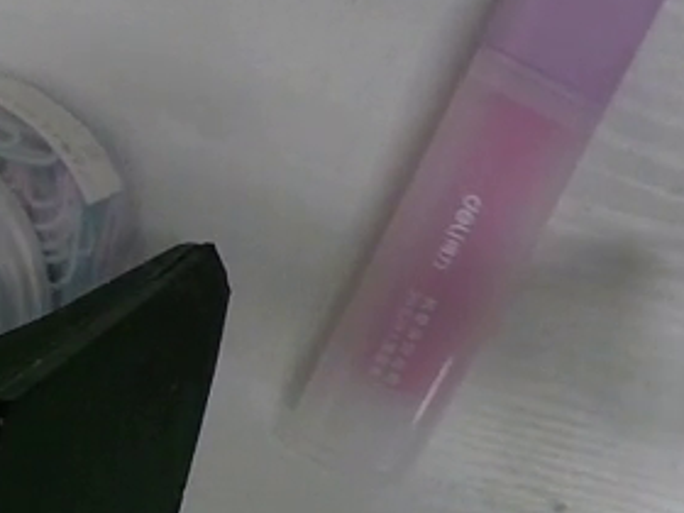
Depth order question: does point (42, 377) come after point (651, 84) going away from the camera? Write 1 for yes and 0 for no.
0
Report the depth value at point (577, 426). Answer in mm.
Roughly 178 millimeters from the viewpoint.
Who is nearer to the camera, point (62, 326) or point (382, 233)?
Point (62, 326) sits closer.
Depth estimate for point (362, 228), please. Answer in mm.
173 millimeters, roughly.
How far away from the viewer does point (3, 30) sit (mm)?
Maybe 171 millimeters.
